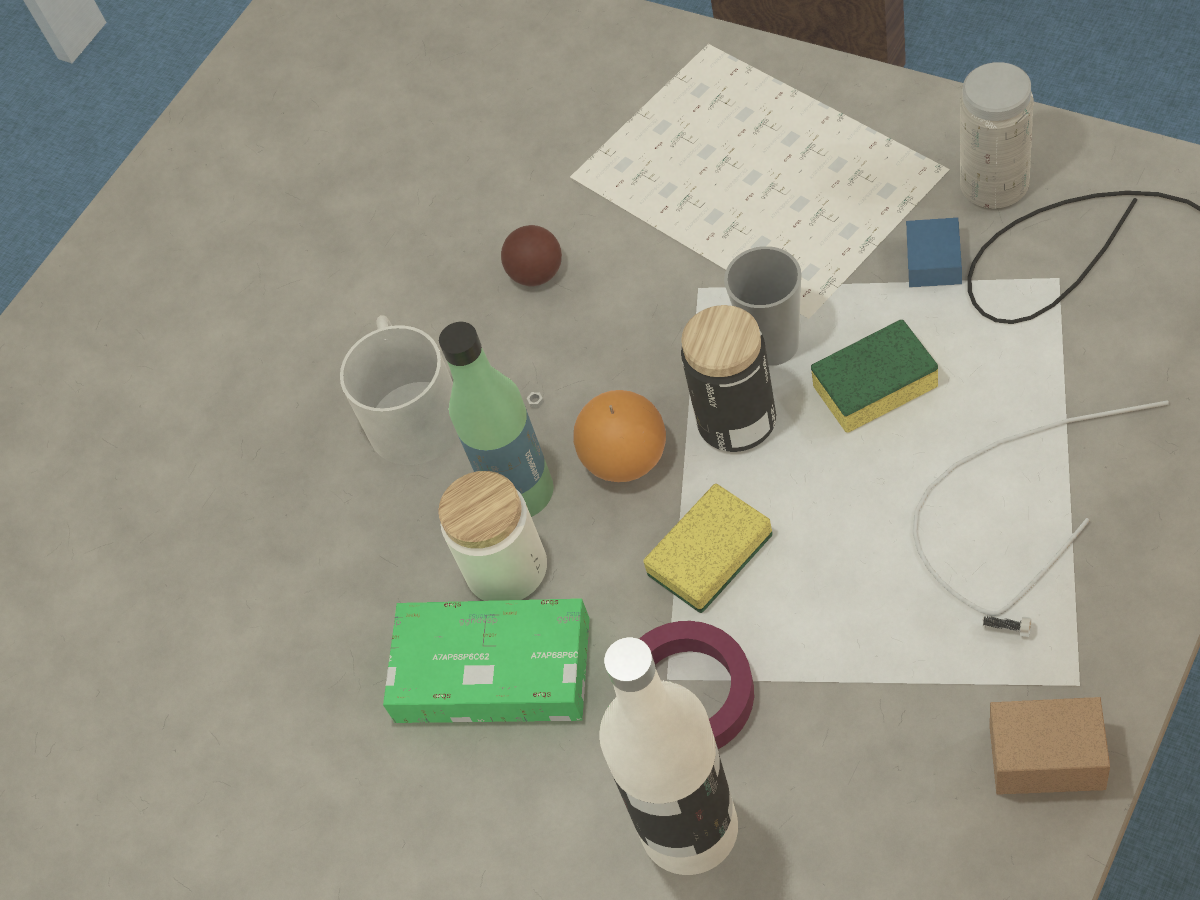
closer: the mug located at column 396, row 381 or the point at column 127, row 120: the mug located at column 396, row 381
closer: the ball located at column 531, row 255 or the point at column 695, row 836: the point at column 695, row 836
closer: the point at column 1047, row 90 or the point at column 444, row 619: the point at column 444, row 619
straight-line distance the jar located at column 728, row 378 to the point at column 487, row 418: 0.20 m
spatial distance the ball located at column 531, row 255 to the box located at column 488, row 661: 0.40 m
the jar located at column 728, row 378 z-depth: 1.45 m
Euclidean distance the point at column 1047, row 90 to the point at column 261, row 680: 1.89 m
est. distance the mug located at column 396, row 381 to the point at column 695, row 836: 0.55 m
